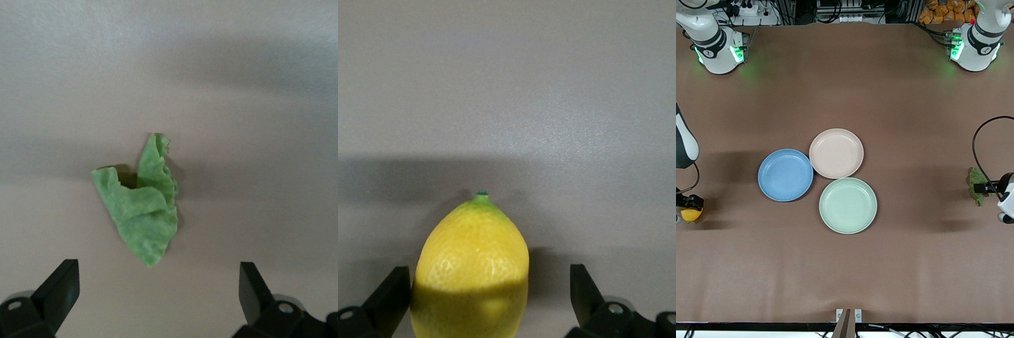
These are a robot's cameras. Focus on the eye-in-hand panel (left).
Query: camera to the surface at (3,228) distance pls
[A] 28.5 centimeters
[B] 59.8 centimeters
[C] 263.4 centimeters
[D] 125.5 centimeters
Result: [A]
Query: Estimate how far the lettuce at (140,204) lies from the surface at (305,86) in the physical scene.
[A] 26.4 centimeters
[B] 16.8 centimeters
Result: [B]
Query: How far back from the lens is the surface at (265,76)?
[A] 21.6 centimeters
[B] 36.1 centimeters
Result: [A]
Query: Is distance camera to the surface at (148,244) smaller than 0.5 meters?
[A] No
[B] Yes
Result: [B]
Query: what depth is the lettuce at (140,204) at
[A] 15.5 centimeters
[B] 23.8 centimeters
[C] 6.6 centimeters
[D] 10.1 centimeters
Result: [B]
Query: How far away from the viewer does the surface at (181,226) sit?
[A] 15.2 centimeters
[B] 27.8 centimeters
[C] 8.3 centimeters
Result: [B]
